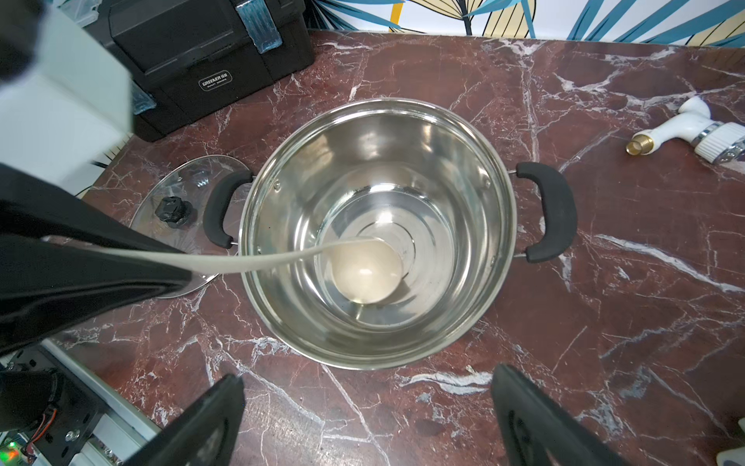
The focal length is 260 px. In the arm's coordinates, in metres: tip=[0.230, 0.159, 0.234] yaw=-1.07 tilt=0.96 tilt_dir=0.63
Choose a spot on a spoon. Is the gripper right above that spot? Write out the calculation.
Spoon: at (367, 274)
Where the gripper would land: (404, 377)
Gap right in the picture: about -0.034 m
Gap up in the picture: about 0.098 m
Picture right, in the arm's axes = (cos(yaw), sin(yaw)) = (cos(-1.07), sin(-1.07)) = (0.480, -0.877)
Picture up, in the arm's axes = (-sin(yaw), cos(yaw)) = (0.877, 0.480)
Move = gap right * picture right + gap up * picture up = -0.034 * (0.480, -0.877) + 0.098 * (0.877, 0.480) = (0.070, 0.077) m
Target = tip + move = (0.230, 0.159) + (0.070, 0.077) = (0.300, 0.236) m
Distance to move = sqrt(0.070^2 + 0.077^2) = 0.104 m
Lined up (within 0.02 m)? 0.104 >= 0.02, so no
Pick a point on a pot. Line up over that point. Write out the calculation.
Pot: at (463, 182)
Where the gripper would land: (404, 377)
Gap right in the picture: about 0.079 m
Gap up in the picture: about 0.171 m
Picture right, in the arm's axes = (cos(yaw), sin(yaw)) = (cos(-1.07), sin(-1.07)) = (0.480, -0.877)
Picture up, in the arm's axes = (-sin(yaw), cos(yaw)) = (0.877, 0.480)
Move = gap right * picture right + gap up * picture up = 0.079 * (0.480, -0.877) + 0.171 * (0.877, 0.480) = (0.188, 0.013) m
Target = tip + move = (0.230, 0.159) + (0.188, 0.013) = (0.418, 0.172) m
Distance to move = sqrt(0.188^2 + 0.013^2) = 0.188 m
Lined up before the move (within 0.02 m)? 0.188 >= 0.02, so no
